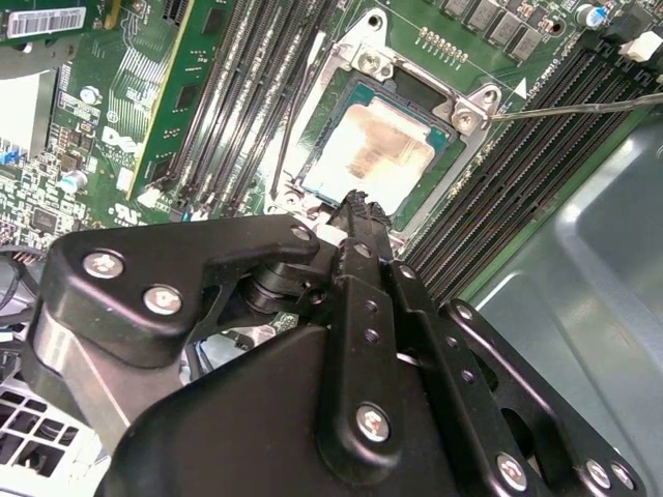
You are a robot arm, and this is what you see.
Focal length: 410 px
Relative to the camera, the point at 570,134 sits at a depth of 0.17 m.
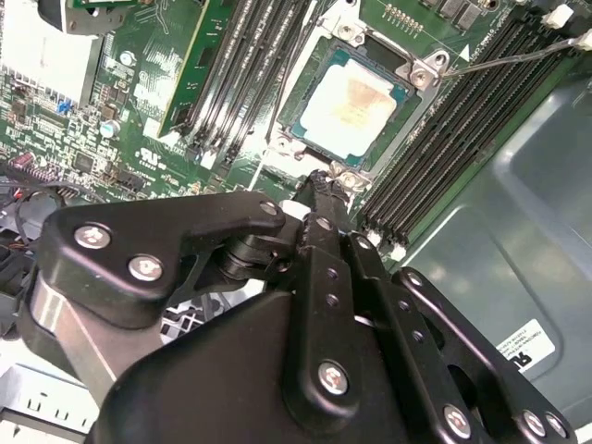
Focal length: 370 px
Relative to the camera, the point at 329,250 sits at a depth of 0.11 m.
